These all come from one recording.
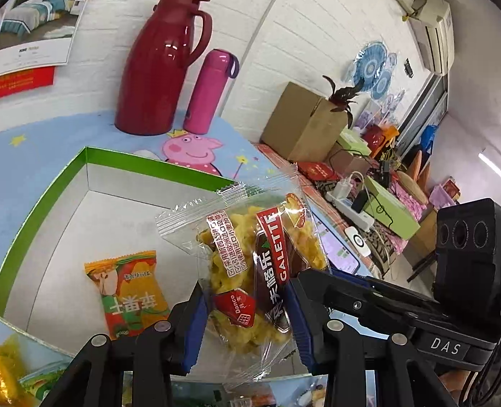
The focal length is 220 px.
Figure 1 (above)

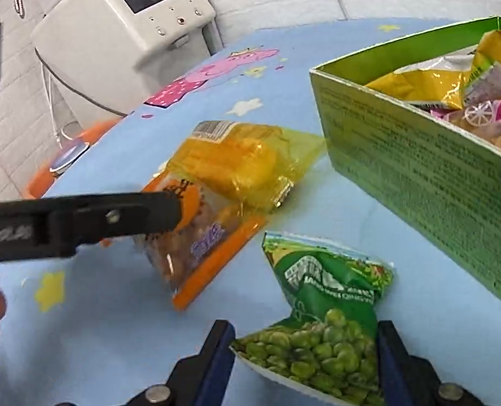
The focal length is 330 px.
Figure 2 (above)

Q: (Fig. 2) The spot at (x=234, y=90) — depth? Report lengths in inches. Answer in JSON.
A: {"estimate_in": 15.3}
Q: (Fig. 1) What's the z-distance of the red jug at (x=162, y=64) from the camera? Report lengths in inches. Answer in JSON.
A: {"estimate_in": 12.7}
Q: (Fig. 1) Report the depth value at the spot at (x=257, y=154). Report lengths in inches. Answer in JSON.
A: {"estimate_in": 19.7}
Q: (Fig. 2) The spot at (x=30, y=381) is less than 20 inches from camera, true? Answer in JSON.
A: {"estimate": true}
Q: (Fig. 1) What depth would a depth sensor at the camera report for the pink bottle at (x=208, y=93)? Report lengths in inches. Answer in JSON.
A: {"estimate_in": 16.4}
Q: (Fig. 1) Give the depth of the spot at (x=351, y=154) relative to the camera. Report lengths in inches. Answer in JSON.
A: {"estimate_in": 31.9}
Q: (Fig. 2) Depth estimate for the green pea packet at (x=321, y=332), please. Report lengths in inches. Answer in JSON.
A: {"estimate_in": 3.9}
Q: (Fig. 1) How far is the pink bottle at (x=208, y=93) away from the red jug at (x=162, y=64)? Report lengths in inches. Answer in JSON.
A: {"estimate_in": 4.8}
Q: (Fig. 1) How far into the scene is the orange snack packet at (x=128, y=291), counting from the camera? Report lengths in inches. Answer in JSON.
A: {"estimate_in": 6.3}
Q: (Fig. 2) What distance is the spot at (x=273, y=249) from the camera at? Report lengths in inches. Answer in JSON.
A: {"estimate_in": 5.2}
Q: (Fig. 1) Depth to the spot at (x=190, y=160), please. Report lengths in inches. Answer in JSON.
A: {"estimate_in": 15.1}
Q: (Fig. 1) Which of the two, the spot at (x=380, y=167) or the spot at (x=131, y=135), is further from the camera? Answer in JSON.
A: {"estimate": "spot at (x=380, y=167)"}
